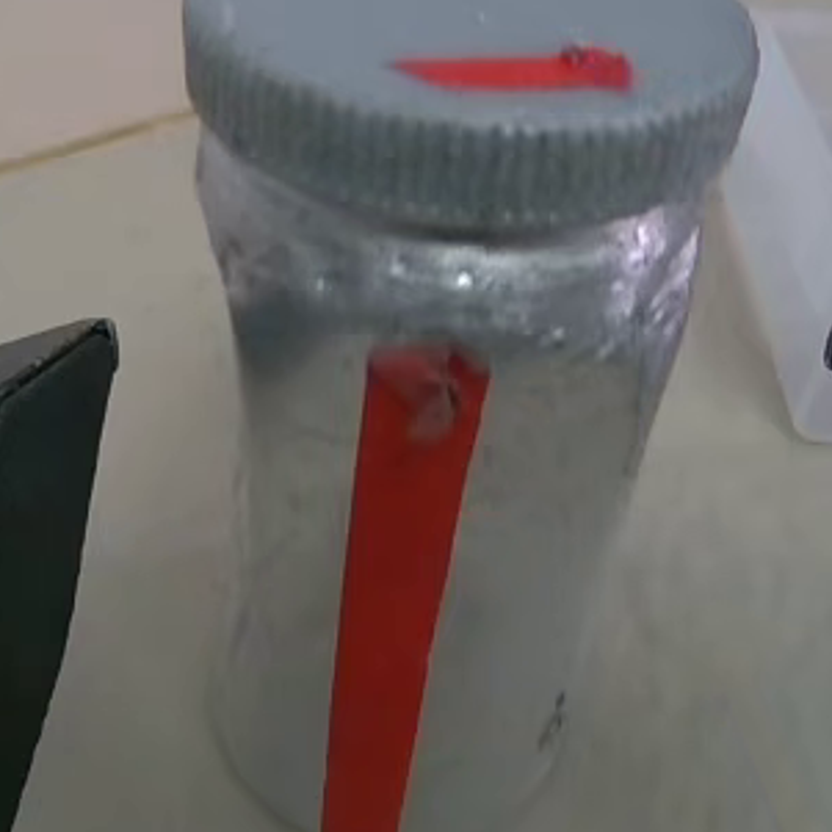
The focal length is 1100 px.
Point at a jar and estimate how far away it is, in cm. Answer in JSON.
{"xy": [468, 98], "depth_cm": 7.9}
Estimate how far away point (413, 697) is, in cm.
11.8
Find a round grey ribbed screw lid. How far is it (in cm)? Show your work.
Pixel: (313, 12)
Endpoints: (186, 62), (755, 62)
Size in pixels = 755 − 186 = 569 px
Physical size ≈ 4.6 cm
Distance = focal length × physical size ÷ size in pixels = 1100 × 4.6 ÷ 569 = 8.9 cm
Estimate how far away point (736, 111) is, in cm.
8.8
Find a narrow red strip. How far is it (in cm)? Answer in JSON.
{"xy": [424, 393], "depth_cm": 9.2}
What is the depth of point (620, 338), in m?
0.10
